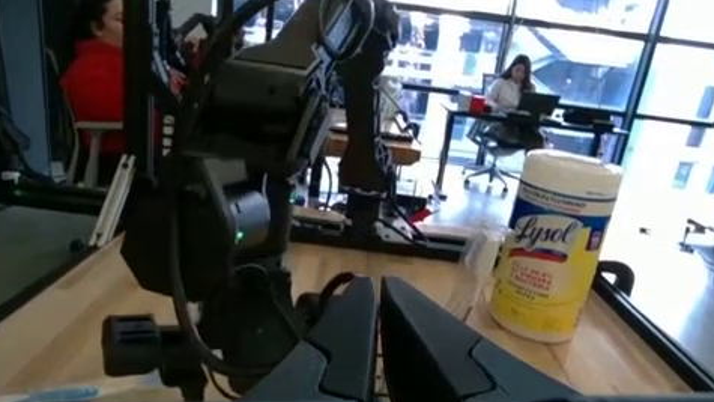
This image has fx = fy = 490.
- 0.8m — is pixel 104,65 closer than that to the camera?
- nope
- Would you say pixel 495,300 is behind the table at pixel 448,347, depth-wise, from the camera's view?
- yep
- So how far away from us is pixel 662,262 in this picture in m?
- 3.15m
